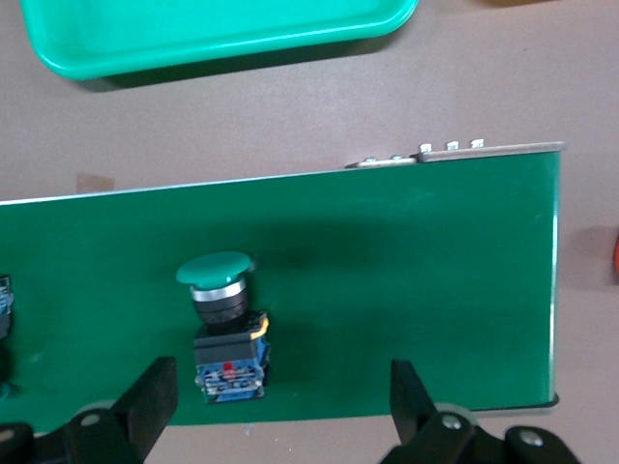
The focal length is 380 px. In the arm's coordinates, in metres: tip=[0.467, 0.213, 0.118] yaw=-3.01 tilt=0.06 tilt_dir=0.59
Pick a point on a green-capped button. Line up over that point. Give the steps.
Green-capped button: pixel (227, 329)
Spot straight below the gripper: (297, 322)
Error right in the image ~ -0.035 m
Error up in the image ~ 0.006 m
Image right, in the arm's axes = (cos(yaw), sin(yaw)) = (cos(-3.01), sin(-3.01)) = (-0.991, -0.131)
Image up, in the arm's axes = (-sin(yaw), cos(yaw)) = (0.131, -0.991)
Move = error right * image right + error up * image up = -0.035 * (-0.991, -0.131) + 0.006 * (0.131, -0.991) = (0.035, -0.001) m
Target = tip + move = (0.467, 0.213) + (0.035, -0.001) = (0.502, 0.212) m
Length of the move = sqrt(0.035**2 + (-0.001)**2) = 0.035 m
Lined up already (within 0.02 m)? 0.035 >= 0.02, so no
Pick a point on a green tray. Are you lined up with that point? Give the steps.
Green tray: pixel (212, 34)
Spot straight below the gripper: (297, 322)
Error right in the image ~ -0.062 m
Error up in the image ~ 0.183 m
Image right, in the arm's axes = (cos(yaw), sin(yaw)) = (cos(-3.01), sin(-3.01)) = (-0.991, -0.131)
Image up, in the arm's axes = (-sin(yaw), cos(yaw)) = (0.131, -0.991)
Move = error right * image right + error up * image up = -0.062 * (-0.991, -0.131) + 0.183 * (0.131, -0.991) = (0.085, -0.173) m
Target = tip + move = (0.467, 0.213) + (0.085, -0.173) = (0.552, 0.040) m
Length of the move = sqrt(0.085**2 + (-0.173)**2) = 0.193 m
Lined up (within 0.02 m)? 0.193 >= 0.02, so no
